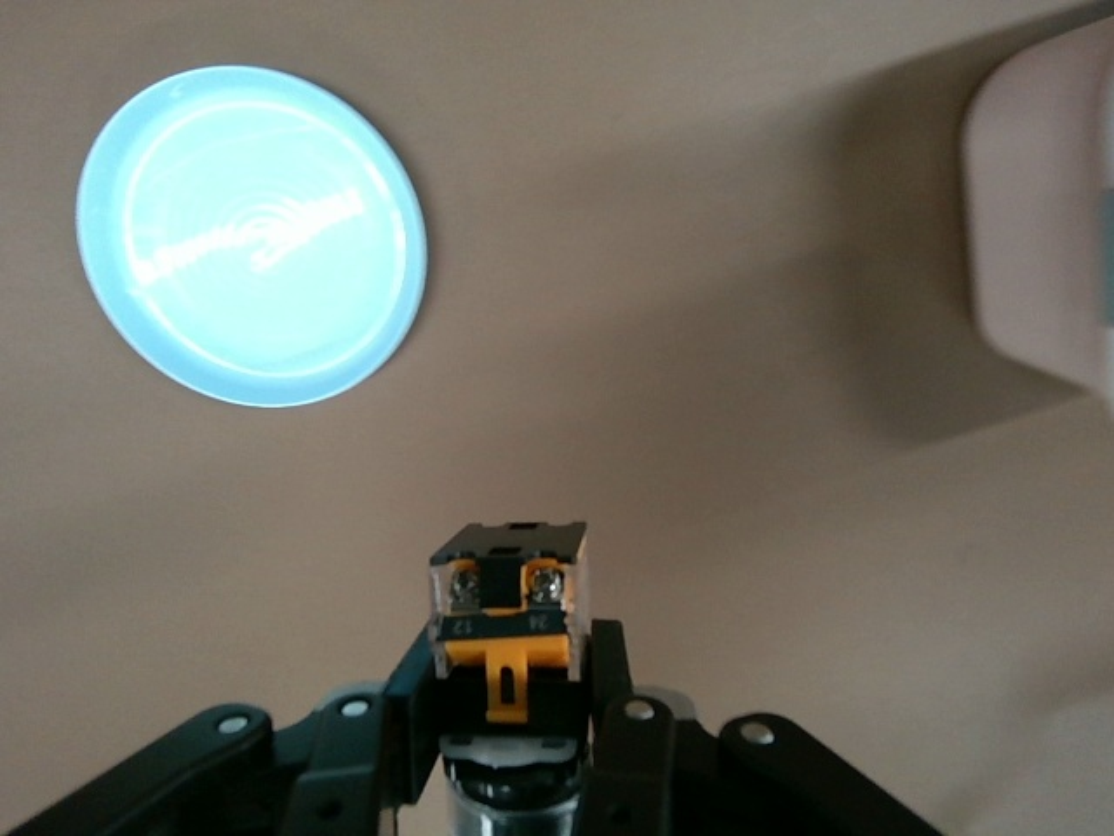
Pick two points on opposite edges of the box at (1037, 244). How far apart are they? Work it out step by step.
True size ≈ 18.3 cm
Endpoints: (1037, 46), (1037, 368)
Size in pixels = 368 − 46 = 322 px
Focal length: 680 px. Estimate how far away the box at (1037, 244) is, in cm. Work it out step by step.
Depth = focal length × true size ÷ size in pixels = 680 × 18.3 ÷ 322 = 38.6 cm
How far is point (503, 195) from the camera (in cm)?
40.1
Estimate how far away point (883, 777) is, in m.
0.592
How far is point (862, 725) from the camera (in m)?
0.569
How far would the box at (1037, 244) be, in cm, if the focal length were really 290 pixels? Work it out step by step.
Depth = focal length × true size ÷ size in pixels = 290 × 18.3 ÷ 322 = 16.5 cm
